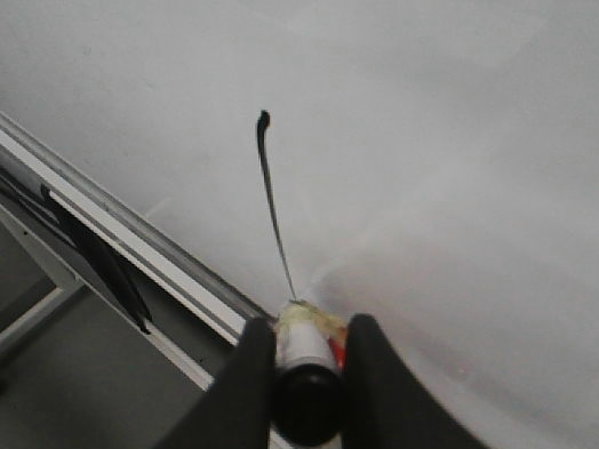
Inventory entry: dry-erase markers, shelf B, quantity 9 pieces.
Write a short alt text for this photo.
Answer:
Close-up of a gripper holding a marker-like object at a pale board with a single dark line.
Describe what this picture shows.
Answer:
A dark gripper holds a marker-like object with a black end against a pale surface that has a thin dark line on it, with a metal-like edge running diagonally at the left.
The stroke at <264, 145> or the marker at <309, 371>, which one's closer?
Answer:
the marker
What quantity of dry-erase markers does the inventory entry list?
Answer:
The entry lists 9 pieces.
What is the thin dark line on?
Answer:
The thin dark line is on the pale, whitish surface.
